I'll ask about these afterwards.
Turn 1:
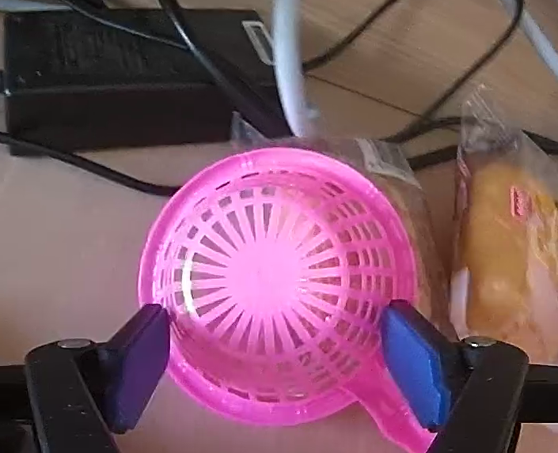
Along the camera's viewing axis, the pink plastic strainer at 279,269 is 5.6 inches out.
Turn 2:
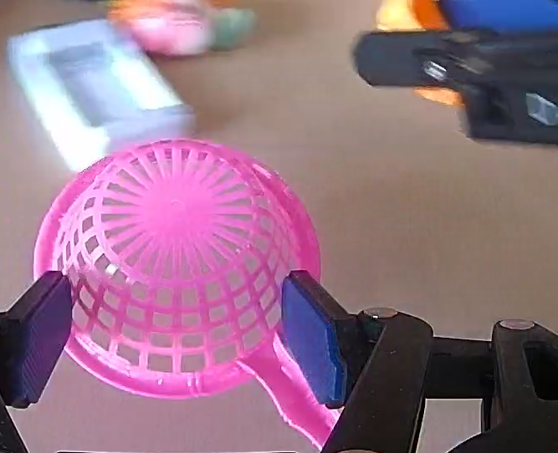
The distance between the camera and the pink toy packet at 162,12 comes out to 11.0 inches.
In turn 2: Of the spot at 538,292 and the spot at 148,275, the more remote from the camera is the spot at 538,292.
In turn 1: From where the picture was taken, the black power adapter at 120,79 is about 7.6 inches away.
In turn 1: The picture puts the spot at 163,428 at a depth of 6.1 inches.
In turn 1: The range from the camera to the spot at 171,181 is 8.2 inches.
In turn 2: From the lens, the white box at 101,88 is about 10.2 inches away.
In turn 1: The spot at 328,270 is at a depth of 5.6 inches.
